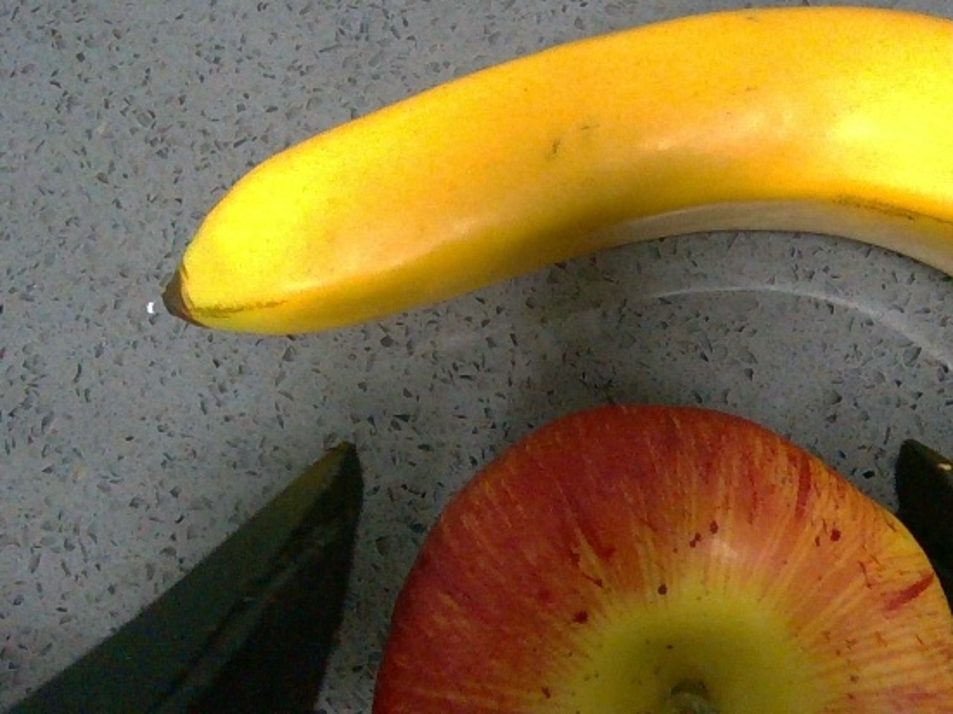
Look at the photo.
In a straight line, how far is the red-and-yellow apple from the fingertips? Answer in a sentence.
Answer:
The red-and-yellow apple sits 0.033 meters from the gripper's fingertips.
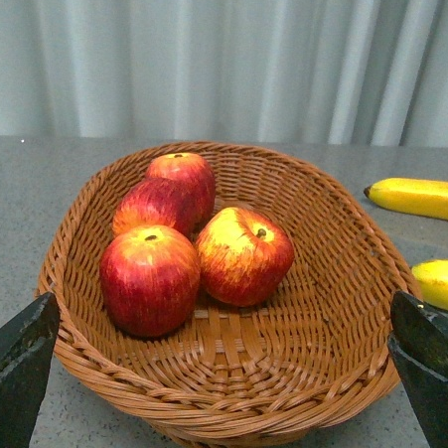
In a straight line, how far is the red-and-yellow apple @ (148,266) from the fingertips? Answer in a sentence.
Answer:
The red-and-yellow apple @ (148,266) sits 0.141 meters from the gripper's fingertips.
